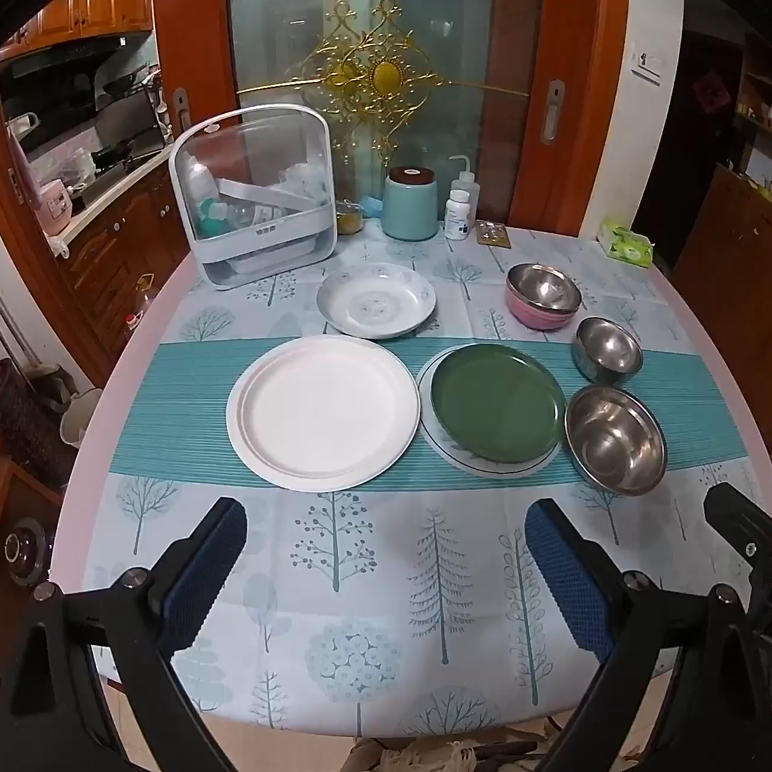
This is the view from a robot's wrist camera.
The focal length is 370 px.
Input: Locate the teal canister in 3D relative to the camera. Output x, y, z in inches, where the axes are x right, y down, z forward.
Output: (2.2, -14.7, 24.0)
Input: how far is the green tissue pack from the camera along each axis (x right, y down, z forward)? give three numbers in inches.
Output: (23.2, -15.4, 26.7)
